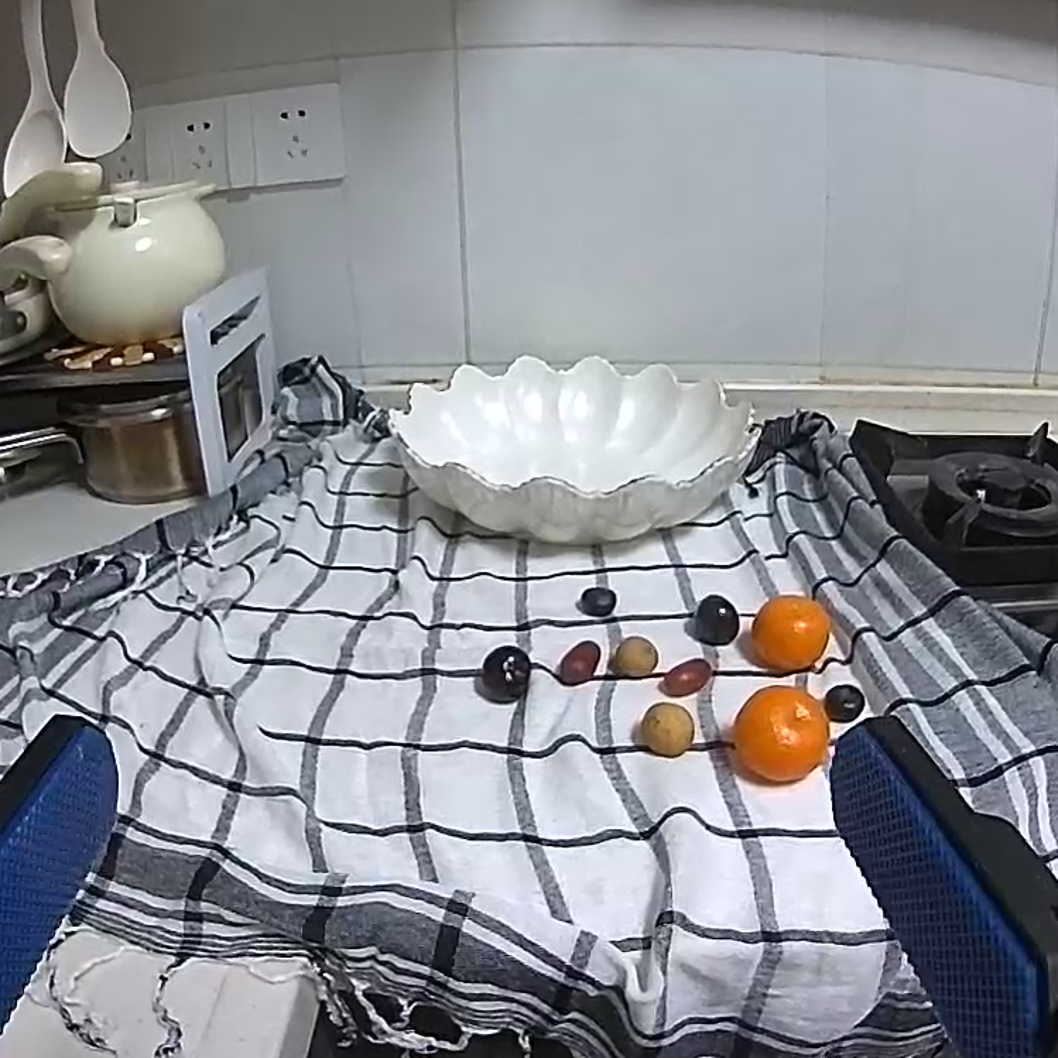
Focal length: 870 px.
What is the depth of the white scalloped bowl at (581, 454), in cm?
67.8
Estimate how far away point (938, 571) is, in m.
0.470
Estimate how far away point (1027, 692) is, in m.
0.392
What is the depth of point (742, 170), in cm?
72.4
